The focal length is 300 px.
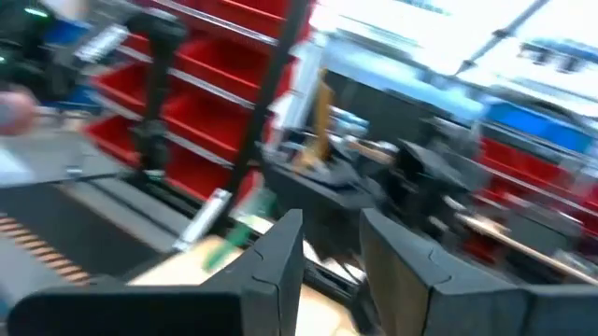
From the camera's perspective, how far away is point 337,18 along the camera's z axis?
3548mm

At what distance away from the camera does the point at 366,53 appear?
3.548 metres

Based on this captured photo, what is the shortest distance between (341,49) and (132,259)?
3.548 meters

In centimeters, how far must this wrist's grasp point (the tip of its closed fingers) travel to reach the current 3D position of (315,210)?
11.0

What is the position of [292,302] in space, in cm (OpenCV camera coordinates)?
(-0.2, 3.9, 8.9)

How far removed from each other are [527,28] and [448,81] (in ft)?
2.719

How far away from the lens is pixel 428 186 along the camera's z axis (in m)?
0.227

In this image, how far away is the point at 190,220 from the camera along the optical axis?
741 mm

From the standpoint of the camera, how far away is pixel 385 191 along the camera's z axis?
0.860 feet

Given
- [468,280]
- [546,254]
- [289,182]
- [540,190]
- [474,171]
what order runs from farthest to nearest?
[540,190] → [546,254] → [474,171] → [289,182] → [468,280]

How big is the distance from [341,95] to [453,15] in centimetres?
143.5

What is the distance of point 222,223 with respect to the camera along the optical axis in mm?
739

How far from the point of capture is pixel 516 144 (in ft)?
10.264

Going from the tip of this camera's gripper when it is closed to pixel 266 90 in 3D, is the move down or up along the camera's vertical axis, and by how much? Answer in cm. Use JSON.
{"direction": "up", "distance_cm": 19.2}

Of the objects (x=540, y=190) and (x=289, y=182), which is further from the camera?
(x=540, y=190)

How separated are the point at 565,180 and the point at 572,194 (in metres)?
0.146

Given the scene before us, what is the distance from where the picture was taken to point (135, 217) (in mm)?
678

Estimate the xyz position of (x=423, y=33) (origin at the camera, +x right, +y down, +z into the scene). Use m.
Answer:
(1.373, -1.532, 3.346)

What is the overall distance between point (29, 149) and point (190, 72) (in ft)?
6.226

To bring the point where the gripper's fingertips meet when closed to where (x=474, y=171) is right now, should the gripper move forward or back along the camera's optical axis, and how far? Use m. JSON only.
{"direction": "forward", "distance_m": 0.182}

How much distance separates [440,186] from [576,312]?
0.208 m

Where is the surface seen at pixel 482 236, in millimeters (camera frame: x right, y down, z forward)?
(1612, 582, 2660)

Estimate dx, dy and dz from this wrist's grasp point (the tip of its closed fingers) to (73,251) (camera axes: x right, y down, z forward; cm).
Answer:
(-40.0, 12.0, 40.5)

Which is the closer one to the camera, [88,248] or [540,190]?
[88,248]

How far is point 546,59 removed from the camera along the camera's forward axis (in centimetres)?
308.5

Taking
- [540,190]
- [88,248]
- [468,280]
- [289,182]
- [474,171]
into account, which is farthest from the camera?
[540,190]

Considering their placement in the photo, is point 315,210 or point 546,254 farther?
point 546,254
